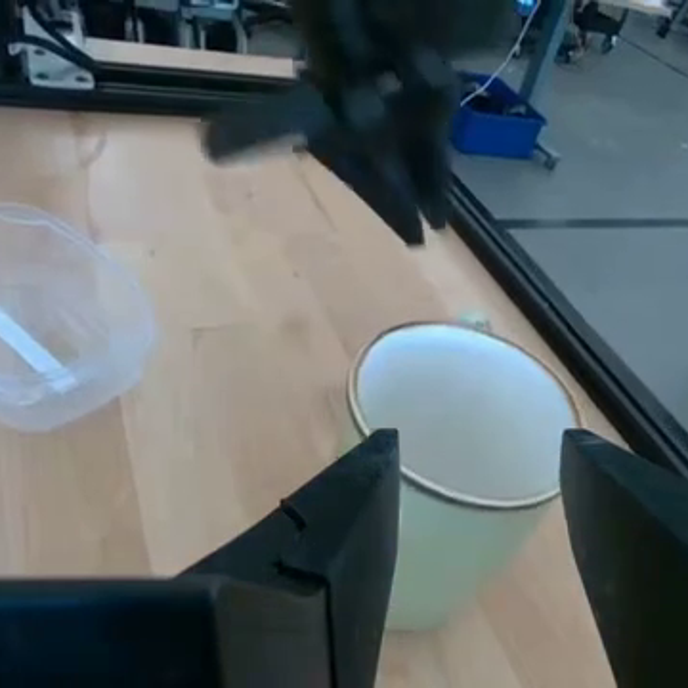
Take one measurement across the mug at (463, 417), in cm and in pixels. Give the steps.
True span ~ 10.5 cm
Edge pixels: (450, 323), (486, 581)
Apparent span = sqrt((486 - 450)**2 + (581 - 323)**2) = 260 px
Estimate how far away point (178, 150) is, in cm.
54.9
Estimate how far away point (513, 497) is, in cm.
20.6
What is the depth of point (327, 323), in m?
0.428
